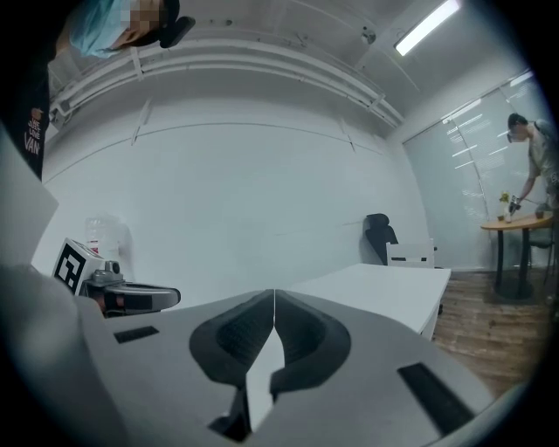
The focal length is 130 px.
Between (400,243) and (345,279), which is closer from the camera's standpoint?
(345,279)

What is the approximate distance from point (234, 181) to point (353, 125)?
6.972 feet

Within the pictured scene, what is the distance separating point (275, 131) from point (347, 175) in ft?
2.98

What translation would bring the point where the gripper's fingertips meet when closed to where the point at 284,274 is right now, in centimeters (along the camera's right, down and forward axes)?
(5.2, 32.9, 84.1)

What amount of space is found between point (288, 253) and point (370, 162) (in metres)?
1.79

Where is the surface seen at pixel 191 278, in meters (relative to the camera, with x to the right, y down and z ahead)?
(-0.577, 0.371, 0.750)

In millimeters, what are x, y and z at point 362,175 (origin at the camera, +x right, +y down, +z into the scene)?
(1071, -603, 1448)

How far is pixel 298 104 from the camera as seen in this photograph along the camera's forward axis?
4.453ft

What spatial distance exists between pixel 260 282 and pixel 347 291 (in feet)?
1.92

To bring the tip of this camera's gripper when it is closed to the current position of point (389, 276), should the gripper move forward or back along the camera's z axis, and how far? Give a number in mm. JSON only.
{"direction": "forward", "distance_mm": 398}

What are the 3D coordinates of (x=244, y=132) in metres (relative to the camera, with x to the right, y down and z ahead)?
(-0.303, -0.835, 1.045)

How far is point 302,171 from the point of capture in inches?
45.45

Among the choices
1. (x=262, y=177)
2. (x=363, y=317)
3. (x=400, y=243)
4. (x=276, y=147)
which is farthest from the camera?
(x=400, y=243)

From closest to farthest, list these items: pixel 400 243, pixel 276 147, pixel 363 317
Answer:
pixel 363 317 < pixel 276 147 < pixel 400 243

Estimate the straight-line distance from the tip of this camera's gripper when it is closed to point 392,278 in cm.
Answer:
68.8

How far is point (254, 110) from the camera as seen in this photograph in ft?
3.70

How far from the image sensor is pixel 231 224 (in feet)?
2.92

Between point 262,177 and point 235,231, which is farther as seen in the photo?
point 262,177

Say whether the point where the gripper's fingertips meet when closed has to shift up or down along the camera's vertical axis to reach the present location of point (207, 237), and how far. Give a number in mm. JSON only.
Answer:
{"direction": "down", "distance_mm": 45}

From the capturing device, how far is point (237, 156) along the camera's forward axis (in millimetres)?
984

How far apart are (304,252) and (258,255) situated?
362 mm

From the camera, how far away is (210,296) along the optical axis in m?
0.77

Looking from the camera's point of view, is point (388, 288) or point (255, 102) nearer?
point (388, 288)

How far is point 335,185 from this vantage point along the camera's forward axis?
1257 mm

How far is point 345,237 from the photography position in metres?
1.18

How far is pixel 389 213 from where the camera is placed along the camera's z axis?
1.53 m

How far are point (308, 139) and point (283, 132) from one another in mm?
291
